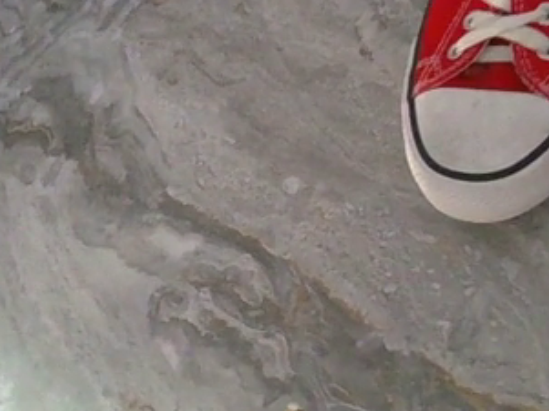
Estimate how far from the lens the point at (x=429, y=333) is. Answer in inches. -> 12.9 in.
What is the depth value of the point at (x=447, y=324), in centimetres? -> 32.5 cm.
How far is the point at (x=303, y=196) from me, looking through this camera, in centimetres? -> 38.3 cm.
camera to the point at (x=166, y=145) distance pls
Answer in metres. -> 0.443 m.
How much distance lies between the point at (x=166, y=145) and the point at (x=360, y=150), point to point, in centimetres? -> 13.2 cm.
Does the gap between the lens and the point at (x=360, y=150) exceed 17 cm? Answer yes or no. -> Yes.
